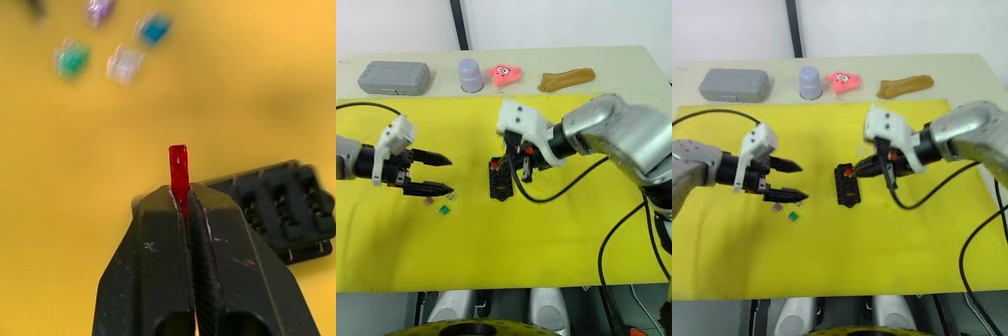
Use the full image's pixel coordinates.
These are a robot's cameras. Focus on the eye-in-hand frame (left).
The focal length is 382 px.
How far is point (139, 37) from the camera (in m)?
0.239
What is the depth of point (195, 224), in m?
0.080
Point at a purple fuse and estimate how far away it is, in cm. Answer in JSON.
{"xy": [99, 5], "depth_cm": 24.8}
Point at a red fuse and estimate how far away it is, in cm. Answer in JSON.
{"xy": [177, 166], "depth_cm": 9.4}
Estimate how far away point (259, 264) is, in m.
0.067
